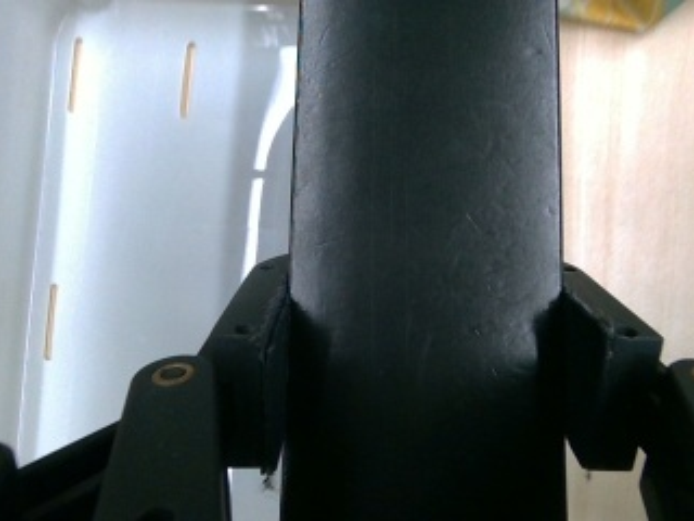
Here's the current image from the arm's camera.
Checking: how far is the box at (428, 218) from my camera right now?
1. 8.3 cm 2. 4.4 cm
1.
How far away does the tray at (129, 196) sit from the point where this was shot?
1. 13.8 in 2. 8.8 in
2.
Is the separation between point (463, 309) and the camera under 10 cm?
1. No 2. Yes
2.
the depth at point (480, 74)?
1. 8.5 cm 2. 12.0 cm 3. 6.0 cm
1.
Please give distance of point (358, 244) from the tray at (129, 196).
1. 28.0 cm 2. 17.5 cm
2.
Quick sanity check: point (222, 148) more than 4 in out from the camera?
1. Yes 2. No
1.
